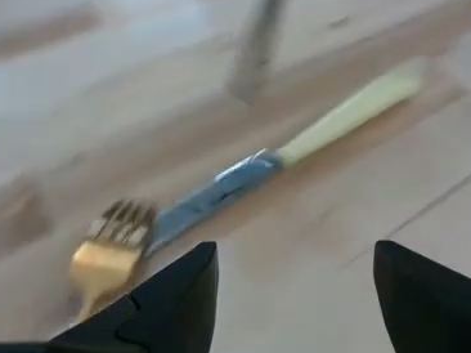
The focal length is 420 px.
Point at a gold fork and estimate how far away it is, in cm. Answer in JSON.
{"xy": [113, 248], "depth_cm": 18.1}
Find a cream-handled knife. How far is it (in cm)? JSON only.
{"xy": [397, 85], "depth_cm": 27.4}
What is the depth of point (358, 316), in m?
0.181
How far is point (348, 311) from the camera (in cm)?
18.2
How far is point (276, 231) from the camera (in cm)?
20.2
